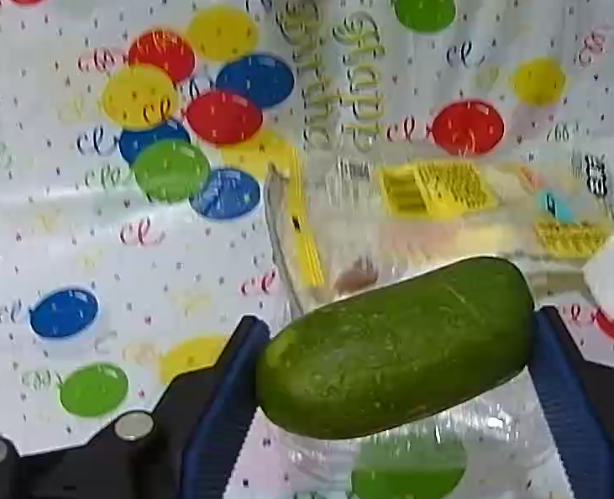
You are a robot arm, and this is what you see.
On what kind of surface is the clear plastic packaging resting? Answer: A white covering printed with colourful balloons
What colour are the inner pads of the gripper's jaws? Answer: The inner pads of the gripper's jaws are blue.
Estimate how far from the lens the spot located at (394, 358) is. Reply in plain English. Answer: Relative to the camera, the spot located at (394, 358) sits at a depth of 100 mm.
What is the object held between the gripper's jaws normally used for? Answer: Eating as food
